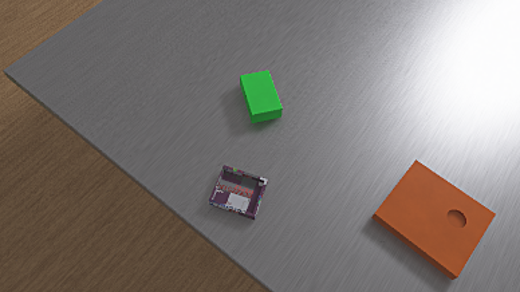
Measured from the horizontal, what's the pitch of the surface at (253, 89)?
0°
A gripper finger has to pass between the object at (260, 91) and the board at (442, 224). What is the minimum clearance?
24cm
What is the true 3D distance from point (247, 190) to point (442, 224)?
32cm
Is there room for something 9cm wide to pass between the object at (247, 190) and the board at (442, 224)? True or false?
true
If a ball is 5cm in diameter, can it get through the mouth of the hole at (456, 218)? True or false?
false
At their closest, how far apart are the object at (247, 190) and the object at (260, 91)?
11cm
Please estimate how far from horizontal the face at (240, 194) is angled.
0°
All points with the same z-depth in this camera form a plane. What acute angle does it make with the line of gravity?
61°
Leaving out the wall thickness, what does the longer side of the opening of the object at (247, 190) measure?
7cm
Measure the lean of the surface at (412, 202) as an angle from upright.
90°
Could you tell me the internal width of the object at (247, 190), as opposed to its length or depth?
6cm
